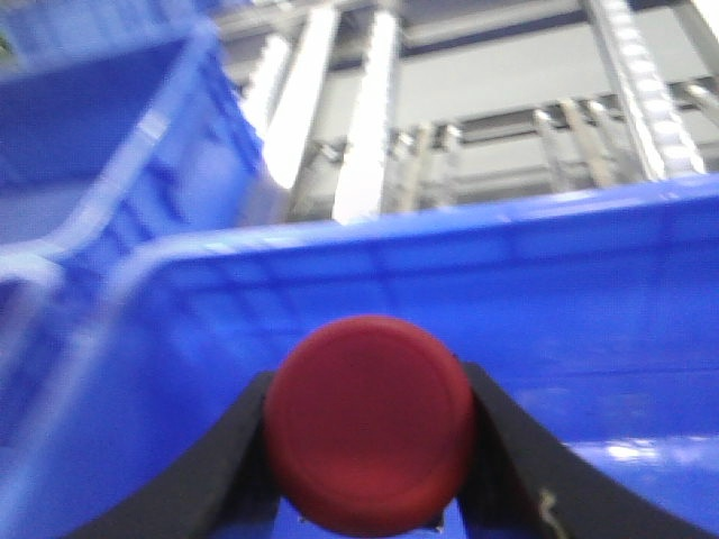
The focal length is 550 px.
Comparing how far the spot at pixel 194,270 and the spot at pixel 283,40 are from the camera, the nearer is the spot at pixel 194,270.
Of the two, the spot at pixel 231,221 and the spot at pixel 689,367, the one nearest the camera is the spot at pixel 689,367.
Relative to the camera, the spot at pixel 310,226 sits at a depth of 30.2 cm.
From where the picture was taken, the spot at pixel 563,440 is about 34.7 cm away.
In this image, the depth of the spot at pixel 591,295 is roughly 30.3 cm.
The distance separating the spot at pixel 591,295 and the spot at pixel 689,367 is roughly 10.1 cm.
